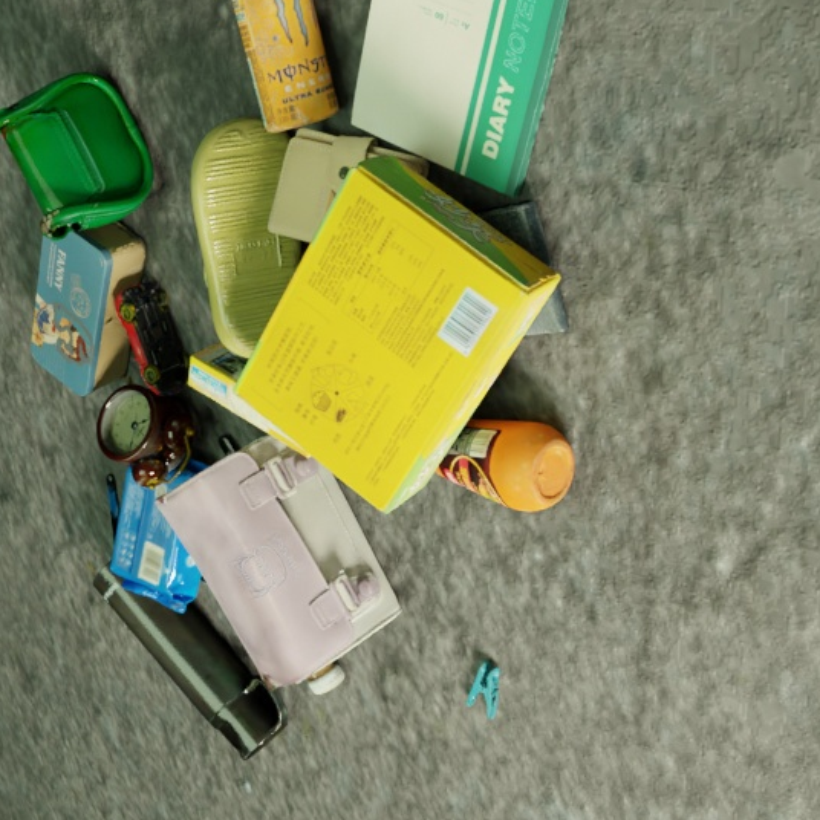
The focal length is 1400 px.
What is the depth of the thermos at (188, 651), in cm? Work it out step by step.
Edge pixels: (105, 568), (262, 748)
Actual size parallel to the image plane ≈ 24.5 cm
Size in the image = √((262 - 105)² + (748 - 568)²) = 239 px
Distance = focal length · actual size / size in the image = 1400 · 24.5 / 239 = 143.5 cm
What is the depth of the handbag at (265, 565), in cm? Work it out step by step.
Edge pixels: (208, 466), (337, 684)
Actual size parallel to the image plane ≈ 22.0 cm
Size in the image = √((337 - 208)² + (684 - 466)²) = 253 px
Distance = focal length · actual size / size in the image = 1400 · 22.0 / 253 = 121.7 cm
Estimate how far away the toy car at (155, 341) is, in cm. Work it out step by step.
Edge pixels: (133, 279), (176, 394)
Actual size parallel to the image plane ≈ 11.4 cm
Size in the image = √((176 - 133)² + (394 - 279)²) = 123 px
Distance = focal length · actual size / size in the image = 1400 · 11.4 / 123 = 129.8 cm
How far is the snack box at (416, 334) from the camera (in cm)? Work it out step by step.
Edge pixels: (471, 210), (301, 451)
Actual size parallel to the image plane ≈ 21.5 cm
Size in the image = √((471 - 301)² + (451 - 210)²) = 295 px
Distance = focal length · actual size / size in the image = 1400 · 21.5 / 295 = 102.0 cm
